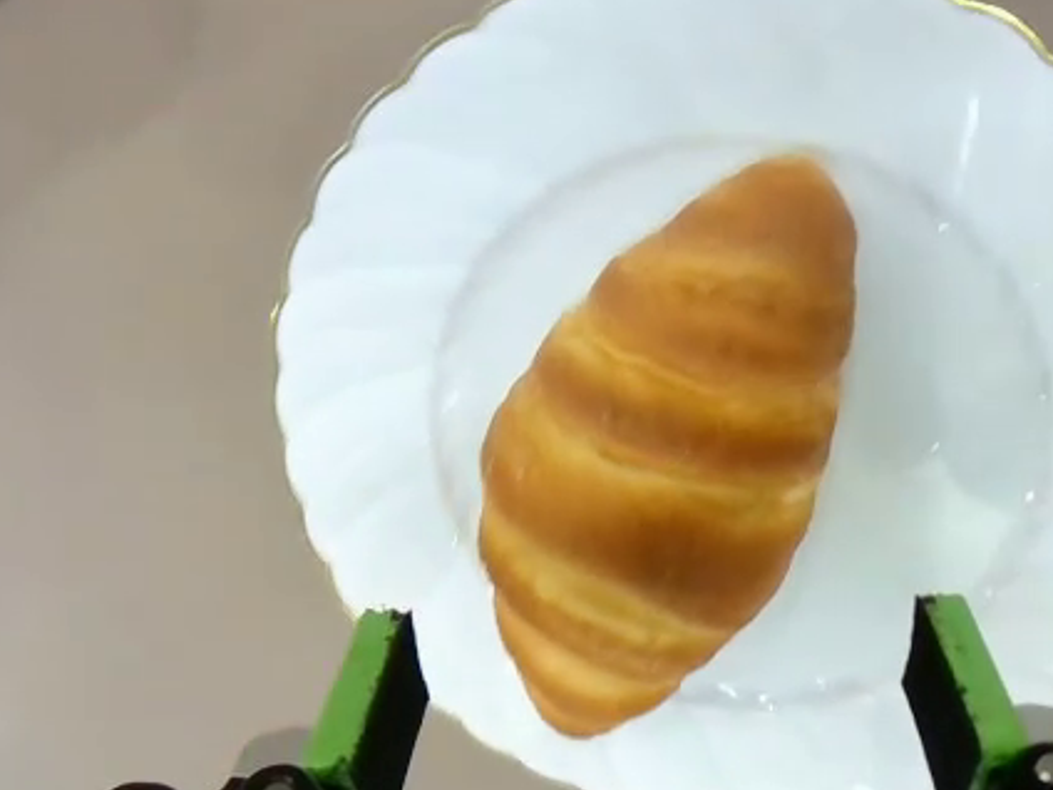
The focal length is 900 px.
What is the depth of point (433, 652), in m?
0.233
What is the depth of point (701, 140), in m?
0.173
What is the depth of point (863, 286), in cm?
17.9
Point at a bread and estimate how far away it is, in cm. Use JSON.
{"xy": [669, 440], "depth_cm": 16.2}
